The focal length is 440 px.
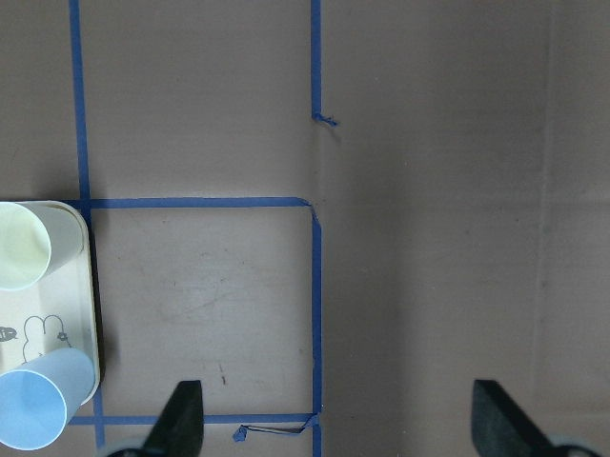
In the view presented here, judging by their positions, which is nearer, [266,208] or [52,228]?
[52,228]

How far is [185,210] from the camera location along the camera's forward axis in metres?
0.462

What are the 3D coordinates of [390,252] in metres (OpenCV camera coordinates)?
(0.088, 0.024, 0.470)

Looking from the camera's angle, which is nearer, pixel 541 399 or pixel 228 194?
pixel 228 194

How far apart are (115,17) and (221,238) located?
244 mm

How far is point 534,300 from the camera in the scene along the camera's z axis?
1.568 ft

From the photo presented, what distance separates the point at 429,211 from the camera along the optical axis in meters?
0.465

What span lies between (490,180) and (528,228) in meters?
0.066

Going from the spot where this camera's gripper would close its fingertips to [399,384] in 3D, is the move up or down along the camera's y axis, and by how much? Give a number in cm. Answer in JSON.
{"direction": "down", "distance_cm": 11.2}

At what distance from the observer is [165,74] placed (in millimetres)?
446

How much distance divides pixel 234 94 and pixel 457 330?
34.4cm

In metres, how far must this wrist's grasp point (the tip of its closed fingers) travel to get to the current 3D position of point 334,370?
0.337

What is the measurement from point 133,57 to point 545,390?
1.853 feet

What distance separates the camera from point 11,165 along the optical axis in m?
0.455

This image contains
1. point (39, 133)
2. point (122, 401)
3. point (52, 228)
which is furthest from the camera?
point (122, 401)

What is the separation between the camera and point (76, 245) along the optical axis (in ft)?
1.437

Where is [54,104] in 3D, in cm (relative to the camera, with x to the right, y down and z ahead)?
(-25.6, -12.8, 44.8)

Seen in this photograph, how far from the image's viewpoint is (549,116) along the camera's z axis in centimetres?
45.6

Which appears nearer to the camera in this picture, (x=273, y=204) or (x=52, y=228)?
(x=52, y=228)

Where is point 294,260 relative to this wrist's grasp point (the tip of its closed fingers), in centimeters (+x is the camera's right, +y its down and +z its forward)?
(-2.7, -2.6, 30.9)

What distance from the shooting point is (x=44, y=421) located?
1.428ft

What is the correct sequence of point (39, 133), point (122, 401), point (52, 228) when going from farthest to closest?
point (122, 401) > point (39, 133) > point (52, 228)

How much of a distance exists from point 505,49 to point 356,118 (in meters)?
0.166

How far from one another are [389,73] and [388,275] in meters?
0.209

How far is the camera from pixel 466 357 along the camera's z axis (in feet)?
1.587

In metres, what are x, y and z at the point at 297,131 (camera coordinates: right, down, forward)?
(-0.010, -0.101, 0.454)

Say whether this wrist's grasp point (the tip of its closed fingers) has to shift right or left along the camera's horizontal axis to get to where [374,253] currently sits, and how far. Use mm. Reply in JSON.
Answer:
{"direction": "right", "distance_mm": 58}
